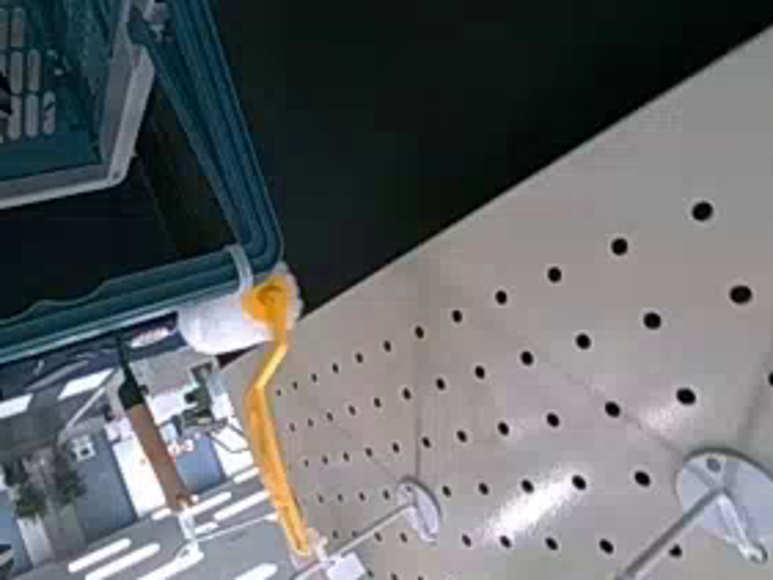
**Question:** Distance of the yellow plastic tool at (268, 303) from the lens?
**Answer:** 287 millimetres

